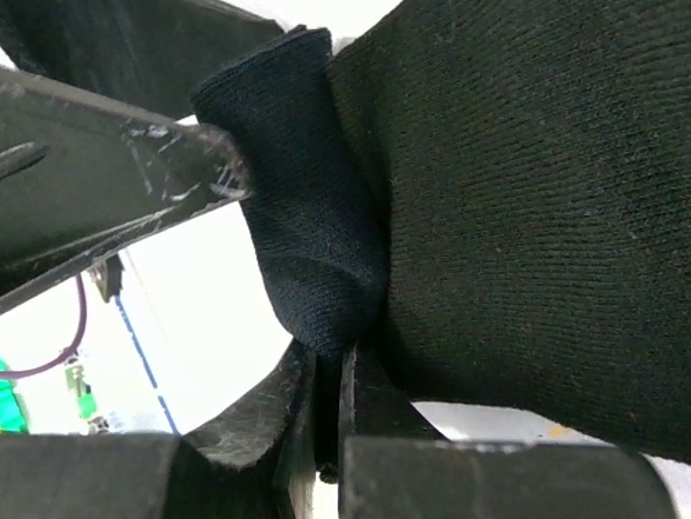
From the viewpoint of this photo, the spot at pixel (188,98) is 6.0 in away.
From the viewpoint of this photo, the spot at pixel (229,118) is 4.6 in away.
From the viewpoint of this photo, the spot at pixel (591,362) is 3.5 in away.
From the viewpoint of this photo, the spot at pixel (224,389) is 11.2 in away.
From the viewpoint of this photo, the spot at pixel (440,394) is 4.8 in away.
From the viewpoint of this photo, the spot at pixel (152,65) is 5.8 in away.
